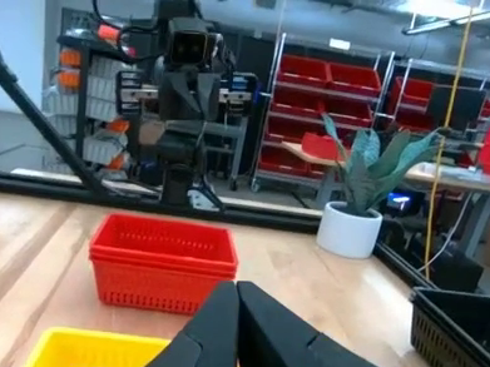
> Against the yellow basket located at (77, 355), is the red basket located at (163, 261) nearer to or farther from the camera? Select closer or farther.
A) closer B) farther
B
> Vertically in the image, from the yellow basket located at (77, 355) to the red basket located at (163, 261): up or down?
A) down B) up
B
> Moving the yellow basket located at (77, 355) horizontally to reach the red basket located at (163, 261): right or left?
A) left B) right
B
